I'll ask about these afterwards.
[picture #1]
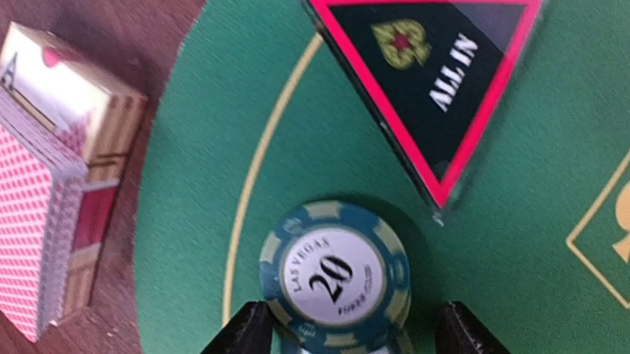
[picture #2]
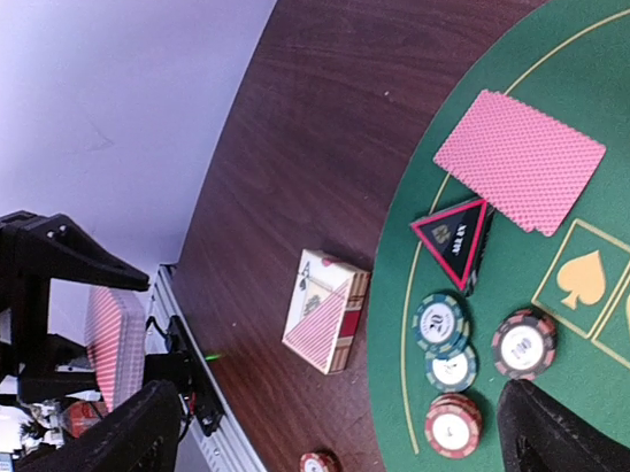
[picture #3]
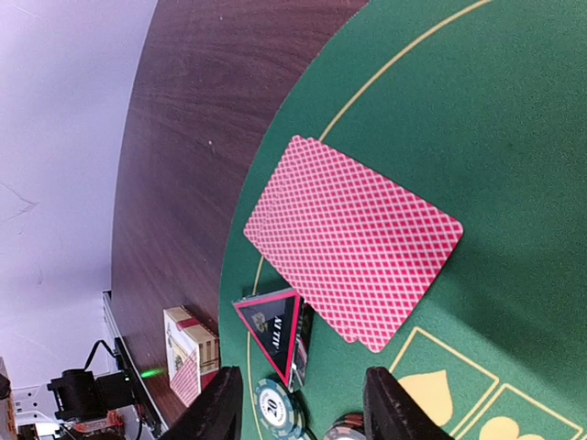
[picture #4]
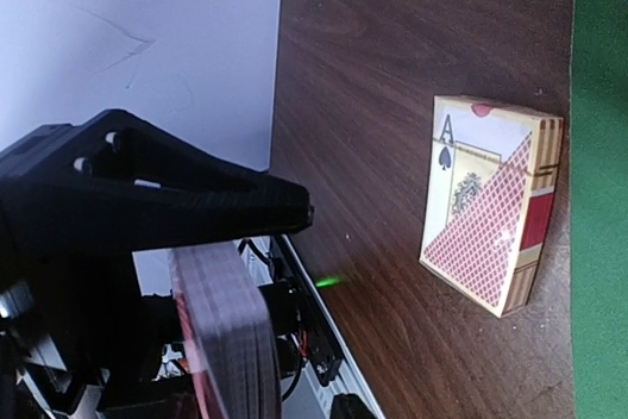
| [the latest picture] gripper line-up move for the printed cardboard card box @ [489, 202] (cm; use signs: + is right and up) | (10.0, 2.2) |
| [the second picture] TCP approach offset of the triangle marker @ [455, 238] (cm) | 15.2 |
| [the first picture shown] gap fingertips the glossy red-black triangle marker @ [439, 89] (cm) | 6.8 |
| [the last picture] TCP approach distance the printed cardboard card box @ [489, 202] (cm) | 8.1 |
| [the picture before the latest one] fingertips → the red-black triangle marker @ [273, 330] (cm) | 7.2 |
